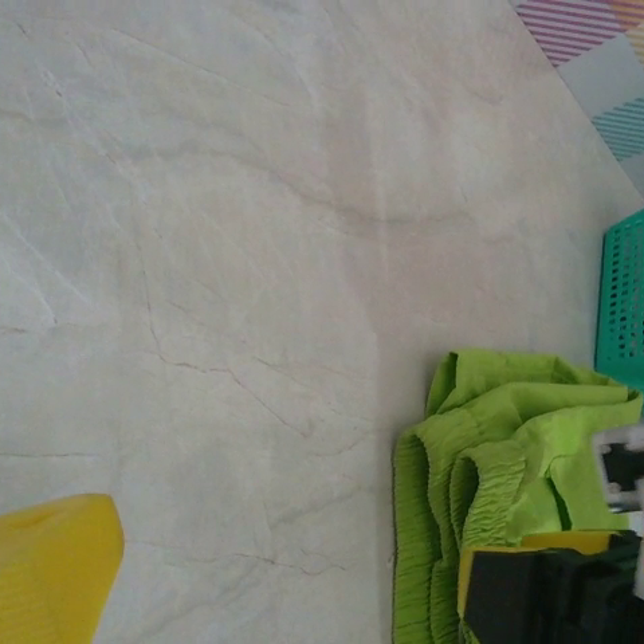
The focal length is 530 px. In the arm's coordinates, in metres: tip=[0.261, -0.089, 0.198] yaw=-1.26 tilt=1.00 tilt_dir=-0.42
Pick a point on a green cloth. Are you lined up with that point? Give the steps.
Green cloth: pixel (497, 470)
Where the gripper would land if lowered straight down: (69, 479)
Error right in the image ≈ 0.210 m
Error up in the image ≈ -0.002 m
Image right, in the arm's axes = (cos(yaw), sin(yaw)) = (cos(-1.26), sin(-1.26)) = (0.306, -0.952)
Image up, in the arm's axes = (-sin(yaw), cos(yaw)) = (0.952, 0.306)
Move = error right × image right + error up × image up = 0.210 × (0.306, -0.952) + (-0.002) × (0.952, 0.306) = (0.062, -0.201) m
Target = tip + move = (0.261, -0.089) + (0.062, -0.201) = (0.323, -0.290) m
Length of the move = √(0.062² + (-0.201)²) = 0.210 m
Lined up (within 0.02 m)? 0.210 ≥ 0.02, so no
